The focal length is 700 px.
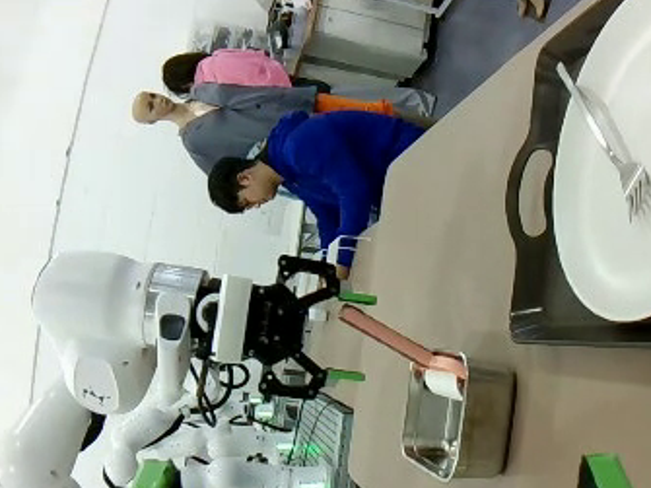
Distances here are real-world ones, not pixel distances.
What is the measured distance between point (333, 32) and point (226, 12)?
0.741 m

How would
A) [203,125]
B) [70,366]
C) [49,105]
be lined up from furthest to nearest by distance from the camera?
[49,105] → [203,125] → [70,366]

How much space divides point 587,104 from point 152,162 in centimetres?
410.6

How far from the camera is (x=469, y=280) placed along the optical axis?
83.2 centimetres

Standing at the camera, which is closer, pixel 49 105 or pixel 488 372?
pixel 488 372

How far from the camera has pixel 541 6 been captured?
265.7cm

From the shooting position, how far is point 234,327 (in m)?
0.614

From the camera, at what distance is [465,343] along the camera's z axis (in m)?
0.805

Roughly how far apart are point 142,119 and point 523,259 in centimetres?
304.7

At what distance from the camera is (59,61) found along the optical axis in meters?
4.302

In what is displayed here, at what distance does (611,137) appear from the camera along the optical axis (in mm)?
517

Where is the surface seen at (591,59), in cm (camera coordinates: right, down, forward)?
(22.0, -15.8, 55.0)

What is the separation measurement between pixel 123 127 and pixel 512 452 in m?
4.146

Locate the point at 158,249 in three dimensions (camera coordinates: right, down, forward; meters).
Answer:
(-1.062, 0.030, 4.406)

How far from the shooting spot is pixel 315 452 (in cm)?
254.2

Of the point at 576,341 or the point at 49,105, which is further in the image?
the point at 49,105

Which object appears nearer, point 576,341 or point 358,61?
point 576,341

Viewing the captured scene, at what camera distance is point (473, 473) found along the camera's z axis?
2.047 ft

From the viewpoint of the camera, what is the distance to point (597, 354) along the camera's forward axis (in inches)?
20.52

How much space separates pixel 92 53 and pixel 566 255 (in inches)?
171.92

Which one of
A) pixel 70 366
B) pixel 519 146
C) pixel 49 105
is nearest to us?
pixel 70 366

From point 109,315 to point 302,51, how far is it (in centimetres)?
402.6

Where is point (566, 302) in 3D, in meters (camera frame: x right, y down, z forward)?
(0.203, 0.048, 0.570)
